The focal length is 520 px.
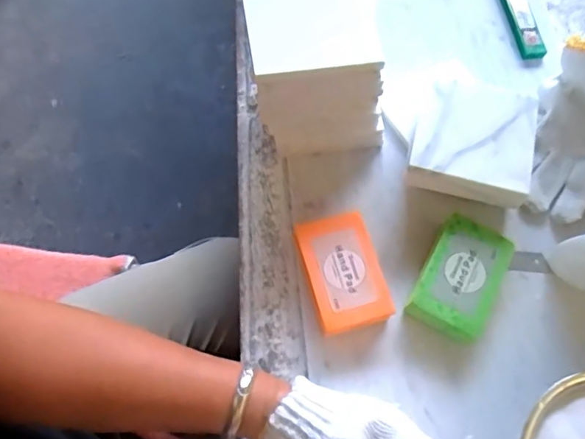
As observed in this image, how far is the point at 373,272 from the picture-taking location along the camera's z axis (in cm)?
43.5

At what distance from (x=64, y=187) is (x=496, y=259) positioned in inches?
50.54

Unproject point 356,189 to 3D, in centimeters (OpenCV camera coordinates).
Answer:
(6.2, -2.9, 50.6)

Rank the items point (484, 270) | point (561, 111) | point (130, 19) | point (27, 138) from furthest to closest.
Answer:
point (130, 19)
point (27, 138)
point (561, 111)
point (484, 270)

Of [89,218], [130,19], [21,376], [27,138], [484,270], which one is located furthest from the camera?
[130,19]

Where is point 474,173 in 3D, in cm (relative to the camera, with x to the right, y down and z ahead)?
(15.2, -3.9, 43.9)

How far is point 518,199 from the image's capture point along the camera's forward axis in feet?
1.469

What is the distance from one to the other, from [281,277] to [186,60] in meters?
1.329

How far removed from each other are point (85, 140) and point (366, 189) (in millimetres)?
1243

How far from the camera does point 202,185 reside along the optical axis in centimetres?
141.3

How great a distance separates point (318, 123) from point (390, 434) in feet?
0.863

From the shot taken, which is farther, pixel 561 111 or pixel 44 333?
pixel 561 111

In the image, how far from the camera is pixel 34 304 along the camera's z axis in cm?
33.3

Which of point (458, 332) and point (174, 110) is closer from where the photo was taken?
point (458, 332)

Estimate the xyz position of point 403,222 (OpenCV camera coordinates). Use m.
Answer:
(0.103, 0.003, 0.485)

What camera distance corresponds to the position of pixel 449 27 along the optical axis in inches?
22.94

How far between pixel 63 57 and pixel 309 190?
1.416 metres

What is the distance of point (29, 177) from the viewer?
1.440m

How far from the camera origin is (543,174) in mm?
497

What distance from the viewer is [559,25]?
0.588 metres

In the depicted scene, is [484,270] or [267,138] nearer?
[484,270]

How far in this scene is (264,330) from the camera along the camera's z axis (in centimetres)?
45.5

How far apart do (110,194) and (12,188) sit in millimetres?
270
